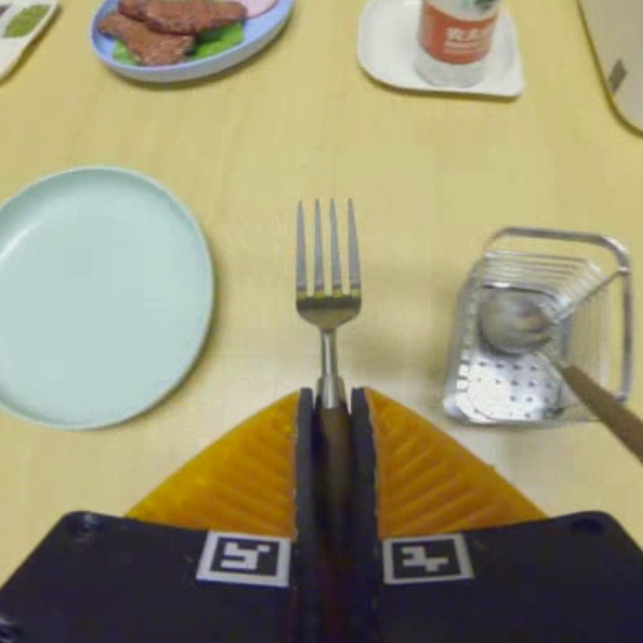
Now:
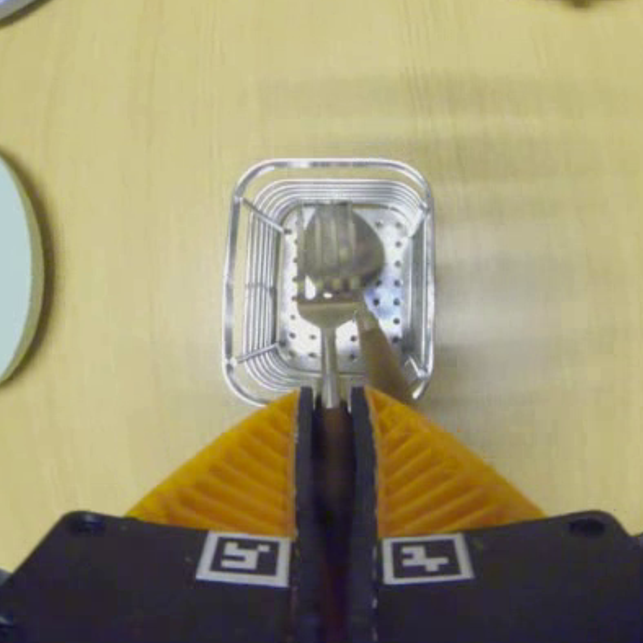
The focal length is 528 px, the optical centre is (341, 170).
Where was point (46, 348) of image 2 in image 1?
[186, 395]
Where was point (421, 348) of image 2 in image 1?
[557, 416]
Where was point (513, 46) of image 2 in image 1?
[636, 178]
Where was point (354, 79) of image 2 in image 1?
[514, 192]
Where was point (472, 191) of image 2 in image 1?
[603, 291]
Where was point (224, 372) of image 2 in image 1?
hidden
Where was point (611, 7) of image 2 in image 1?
out of view
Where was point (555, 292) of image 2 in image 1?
out of view
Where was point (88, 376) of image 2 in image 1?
[226, 425]
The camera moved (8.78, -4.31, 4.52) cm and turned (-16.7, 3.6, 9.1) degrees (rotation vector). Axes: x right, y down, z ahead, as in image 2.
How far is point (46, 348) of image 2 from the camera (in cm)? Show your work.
Match in image 1: (186, 395)
Lens distortion: too large to triangulate
Depth by eye ≈ 27.8 cm
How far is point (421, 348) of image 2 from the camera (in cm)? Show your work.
Match in image 1: (557, 416)
Lens distortion: too large to triangulate
Depth by eye ≈ 26.1 cm
